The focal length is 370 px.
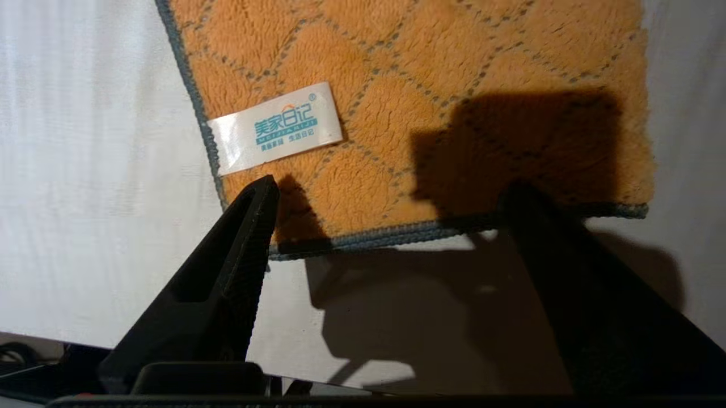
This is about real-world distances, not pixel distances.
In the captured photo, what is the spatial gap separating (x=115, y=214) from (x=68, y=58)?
72mm

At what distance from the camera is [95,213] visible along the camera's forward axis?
0.573 ft

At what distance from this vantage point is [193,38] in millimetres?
136

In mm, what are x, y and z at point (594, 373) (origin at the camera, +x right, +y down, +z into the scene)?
(50, 36, 78)

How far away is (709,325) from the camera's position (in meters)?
0.15

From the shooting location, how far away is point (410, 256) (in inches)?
6.18

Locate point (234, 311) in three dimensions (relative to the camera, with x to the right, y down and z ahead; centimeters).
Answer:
(-2.9, 2.4, 8.2)

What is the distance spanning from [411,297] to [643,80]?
0.12m

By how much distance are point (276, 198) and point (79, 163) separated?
0.11 metres

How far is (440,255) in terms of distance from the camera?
15.5cm

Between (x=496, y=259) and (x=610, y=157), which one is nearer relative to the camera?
(x=610, y=157)

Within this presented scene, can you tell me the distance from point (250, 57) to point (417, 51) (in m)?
0.06

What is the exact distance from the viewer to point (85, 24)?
0.513 feet

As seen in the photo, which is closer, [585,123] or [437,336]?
[585,123]

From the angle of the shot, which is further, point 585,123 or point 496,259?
point 496,259

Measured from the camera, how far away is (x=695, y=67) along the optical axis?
0.13m

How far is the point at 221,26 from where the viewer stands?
5.27 inches

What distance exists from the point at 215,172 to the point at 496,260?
0.12 metres

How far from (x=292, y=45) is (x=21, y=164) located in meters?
0.15

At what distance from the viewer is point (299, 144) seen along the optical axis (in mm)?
138

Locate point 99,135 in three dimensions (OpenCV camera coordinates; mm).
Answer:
(-122, -32, 166)
